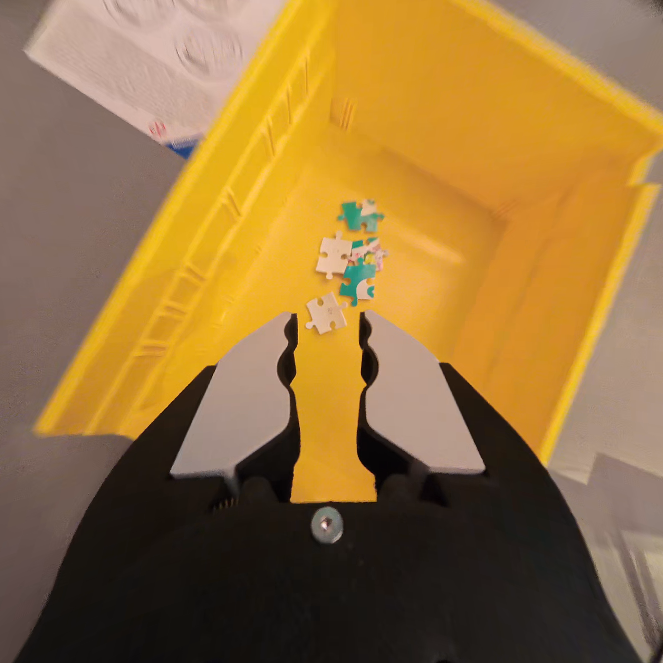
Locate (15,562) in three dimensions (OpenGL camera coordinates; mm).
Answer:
(-224, -164, -198)

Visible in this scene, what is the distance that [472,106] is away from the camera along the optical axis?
185 millimetres

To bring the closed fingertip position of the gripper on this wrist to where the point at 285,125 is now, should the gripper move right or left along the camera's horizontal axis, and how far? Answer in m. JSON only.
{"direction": "left", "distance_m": 0.028}

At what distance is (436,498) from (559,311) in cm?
16.0

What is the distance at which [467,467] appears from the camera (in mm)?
64

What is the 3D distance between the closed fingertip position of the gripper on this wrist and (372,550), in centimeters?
10.8

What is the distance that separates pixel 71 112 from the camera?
0.217 metres

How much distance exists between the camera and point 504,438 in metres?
0.070

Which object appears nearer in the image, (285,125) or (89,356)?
(89,356)

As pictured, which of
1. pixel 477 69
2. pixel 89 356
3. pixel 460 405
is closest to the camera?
pixel 460 405

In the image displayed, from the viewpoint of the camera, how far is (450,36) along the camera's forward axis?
0.158m

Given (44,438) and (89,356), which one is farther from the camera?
(44,438)

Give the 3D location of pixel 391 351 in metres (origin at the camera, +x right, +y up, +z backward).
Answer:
(0.022, -0.007, -0.100)

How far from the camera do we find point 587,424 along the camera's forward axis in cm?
27.8

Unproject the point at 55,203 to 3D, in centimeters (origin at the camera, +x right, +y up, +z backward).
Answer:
(-21.1, 9.8, -21.3)

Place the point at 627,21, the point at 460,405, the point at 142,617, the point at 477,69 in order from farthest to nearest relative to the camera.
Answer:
the point at 627,21 > the point at 477,69 > the point at 460,405 > the point at 142,617

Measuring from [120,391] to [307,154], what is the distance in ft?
0.702

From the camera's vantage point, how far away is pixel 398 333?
0.364 feet

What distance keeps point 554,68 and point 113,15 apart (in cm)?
32.0

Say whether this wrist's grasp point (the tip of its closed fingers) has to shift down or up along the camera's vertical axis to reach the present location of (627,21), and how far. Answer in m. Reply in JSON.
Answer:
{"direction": "up", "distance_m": 0.302}

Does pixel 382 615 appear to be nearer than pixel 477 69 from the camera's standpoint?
Yes

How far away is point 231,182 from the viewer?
0.495 feet

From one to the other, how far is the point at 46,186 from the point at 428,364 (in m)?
0.303

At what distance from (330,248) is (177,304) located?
0.404 ft

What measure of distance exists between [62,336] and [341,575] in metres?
0.265

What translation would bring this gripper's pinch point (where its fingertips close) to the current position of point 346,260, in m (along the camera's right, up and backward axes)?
(0.013, 0.051, -0.082)

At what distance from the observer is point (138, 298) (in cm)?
12.7
